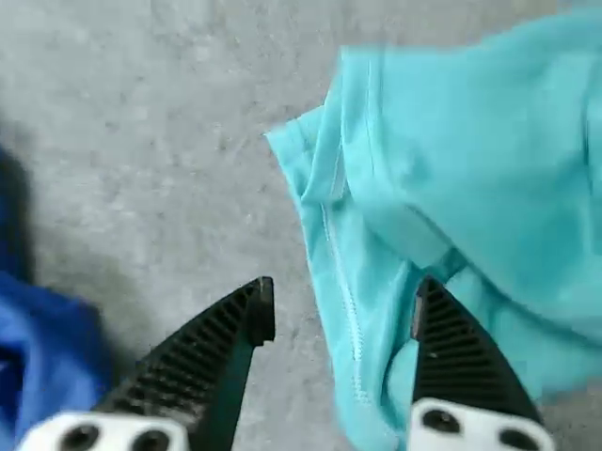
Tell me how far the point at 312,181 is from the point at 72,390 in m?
0.140

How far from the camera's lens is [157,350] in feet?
0.318

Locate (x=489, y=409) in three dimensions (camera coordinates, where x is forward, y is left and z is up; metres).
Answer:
(0.078, -0.036, -0.034)

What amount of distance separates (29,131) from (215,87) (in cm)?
11.3

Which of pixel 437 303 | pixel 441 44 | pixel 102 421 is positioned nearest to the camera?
pixel 102 421

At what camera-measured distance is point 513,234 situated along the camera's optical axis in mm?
161

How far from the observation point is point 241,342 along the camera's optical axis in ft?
0.351

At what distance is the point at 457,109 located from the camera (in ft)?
0.542

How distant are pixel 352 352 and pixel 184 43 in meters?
0.181

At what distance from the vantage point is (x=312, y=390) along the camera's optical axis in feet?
0.675

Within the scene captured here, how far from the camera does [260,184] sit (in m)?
0.218

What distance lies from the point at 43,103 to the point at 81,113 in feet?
0.087

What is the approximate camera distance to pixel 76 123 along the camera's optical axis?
9.46 inches

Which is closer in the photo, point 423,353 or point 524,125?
point 423,353

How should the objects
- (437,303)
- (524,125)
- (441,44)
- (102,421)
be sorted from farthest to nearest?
(441,44) > (524,125) > (437,303) > (102,421)

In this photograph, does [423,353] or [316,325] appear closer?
[423,353]

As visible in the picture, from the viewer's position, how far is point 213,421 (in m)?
0.082

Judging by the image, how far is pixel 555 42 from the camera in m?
0.170

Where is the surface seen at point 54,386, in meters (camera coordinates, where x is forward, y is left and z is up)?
(0.184, 0.101, -0.072)

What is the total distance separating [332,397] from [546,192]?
129mm

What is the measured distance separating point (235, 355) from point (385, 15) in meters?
0.186

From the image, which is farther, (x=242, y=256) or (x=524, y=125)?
(x=242, y=256)

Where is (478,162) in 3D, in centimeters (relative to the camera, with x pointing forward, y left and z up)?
(16.6, -7.3, 2.2)
